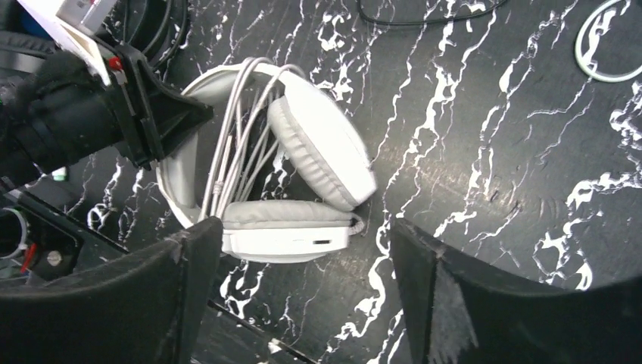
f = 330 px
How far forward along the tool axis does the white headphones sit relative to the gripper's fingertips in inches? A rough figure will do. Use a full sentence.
The forward offset of the white headphones from the gripper's fingertips along the approach axis is 2 in.

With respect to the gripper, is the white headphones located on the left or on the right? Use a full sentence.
The side of the gripper that the white headphones is on is the left.

